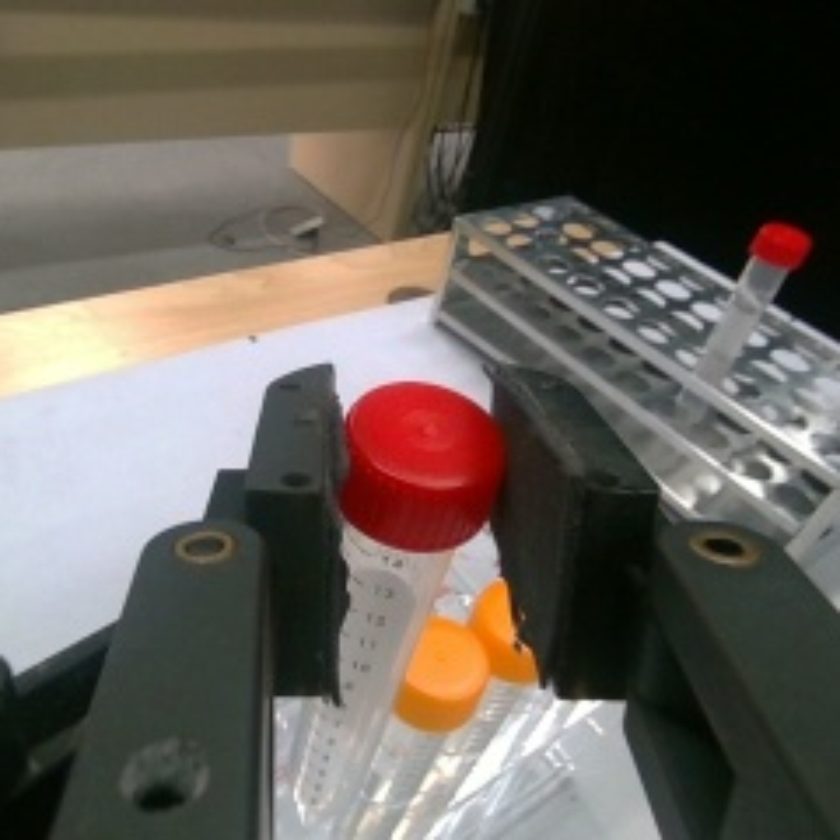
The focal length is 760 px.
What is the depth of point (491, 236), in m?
0.429
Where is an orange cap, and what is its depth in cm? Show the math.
Pixel: (446, 673)
Opposite edges: (426, 731), (465, 626)
Apparent span = sqrt((465 - 426)^2 + (731 - 626)^2) = 112 px
Real span: about 2.2 cm
Distance = focal length * real span / apparent span = 760 * 2.2 / 112 = 14.9 cm
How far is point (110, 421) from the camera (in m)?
0.369
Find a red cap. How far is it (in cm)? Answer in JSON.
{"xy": [425, 446], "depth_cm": 10.0}
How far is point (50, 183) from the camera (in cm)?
215.3
